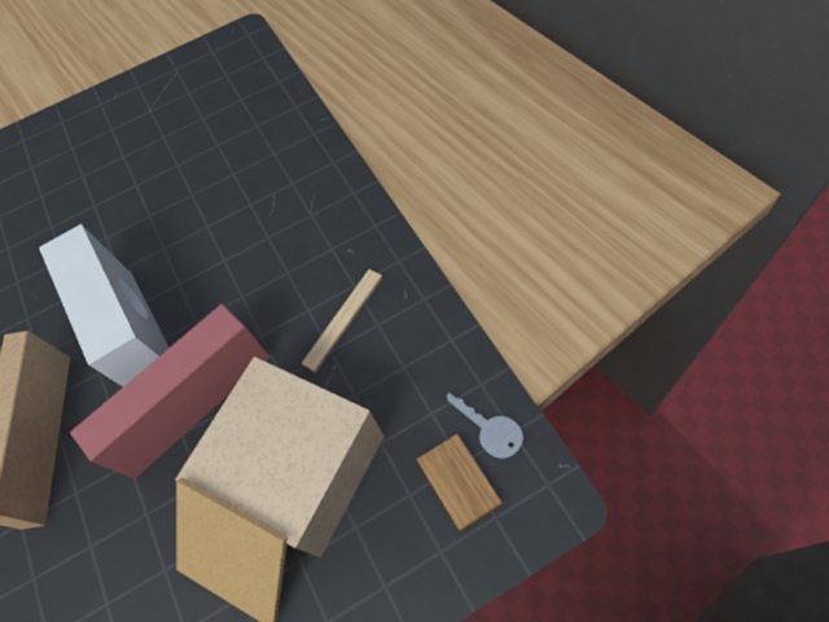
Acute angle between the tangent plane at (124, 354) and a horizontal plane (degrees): 90
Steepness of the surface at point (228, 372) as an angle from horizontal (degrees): 90
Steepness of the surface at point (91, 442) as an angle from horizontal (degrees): 0
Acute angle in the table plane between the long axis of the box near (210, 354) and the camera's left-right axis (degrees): 45
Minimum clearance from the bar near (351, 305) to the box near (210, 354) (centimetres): 2.6
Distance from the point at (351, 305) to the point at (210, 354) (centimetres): 11.0
